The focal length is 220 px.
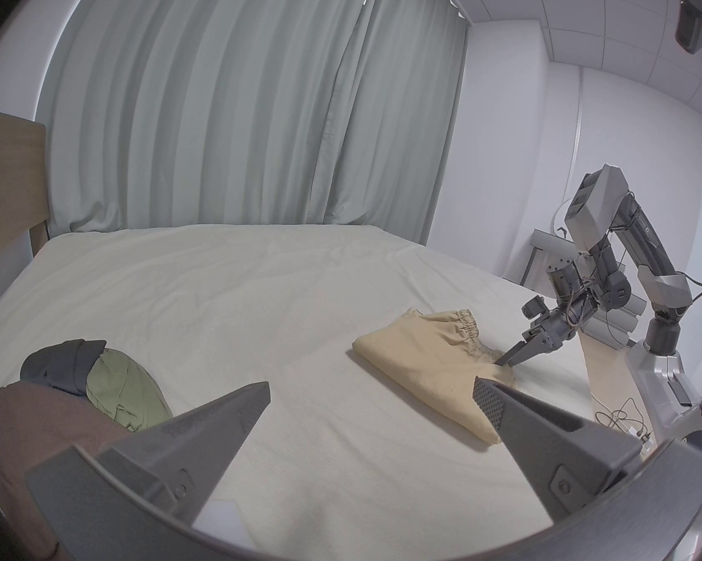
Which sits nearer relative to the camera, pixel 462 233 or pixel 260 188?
pixel 260 188

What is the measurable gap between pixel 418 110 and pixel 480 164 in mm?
831

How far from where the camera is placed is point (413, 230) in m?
2.016

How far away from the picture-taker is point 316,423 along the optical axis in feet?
0.759

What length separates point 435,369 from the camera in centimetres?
29.8

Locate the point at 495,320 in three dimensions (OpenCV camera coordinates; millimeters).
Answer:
(404, 115, 530)

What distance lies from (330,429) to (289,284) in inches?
14.75

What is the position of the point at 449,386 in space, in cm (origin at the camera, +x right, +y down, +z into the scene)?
(13.5, 14.8, 26.5)

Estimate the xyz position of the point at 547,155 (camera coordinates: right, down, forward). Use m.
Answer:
(2.100, -1.362, 1.577)

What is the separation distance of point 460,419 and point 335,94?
150.0cm

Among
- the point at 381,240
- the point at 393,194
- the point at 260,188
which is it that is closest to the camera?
the point at 260,188

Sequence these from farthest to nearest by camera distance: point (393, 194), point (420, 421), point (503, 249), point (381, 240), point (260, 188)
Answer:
point (503, 249), point (393, 194), point (381, 240), point (260, 188), point (420, 421)

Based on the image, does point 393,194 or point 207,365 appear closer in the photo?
point 207,365

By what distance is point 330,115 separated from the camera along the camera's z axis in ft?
3.511

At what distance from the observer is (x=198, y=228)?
2.811 ft

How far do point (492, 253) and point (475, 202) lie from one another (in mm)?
550

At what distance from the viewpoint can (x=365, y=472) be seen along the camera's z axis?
18.4 cm

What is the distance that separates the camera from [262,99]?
2.754 feet

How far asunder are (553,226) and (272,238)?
2.686 meters

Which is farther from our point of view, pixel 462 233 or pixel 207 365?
pixel 462 233

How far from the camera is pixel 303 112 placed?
99.8 centimetres

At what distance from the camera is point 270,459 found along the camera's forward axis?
0.181 m

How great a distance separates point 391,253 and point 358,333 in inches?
26.43
